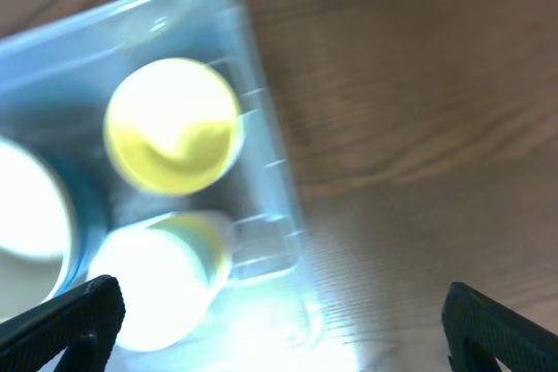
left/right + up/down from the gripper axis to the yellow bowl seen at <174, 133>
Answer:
left: 10.8 centimetres and down: 2.3 centimetres
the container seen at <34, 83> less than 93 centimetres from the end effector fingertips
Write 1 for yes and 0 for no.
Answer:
1
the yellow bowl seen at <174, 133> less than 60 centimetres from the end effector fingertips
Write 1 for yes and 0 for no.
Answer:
1
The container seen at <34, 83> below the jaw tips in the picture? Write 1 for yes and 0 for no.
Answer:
0
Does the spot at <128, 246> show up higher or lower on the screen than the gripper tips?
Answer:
higher
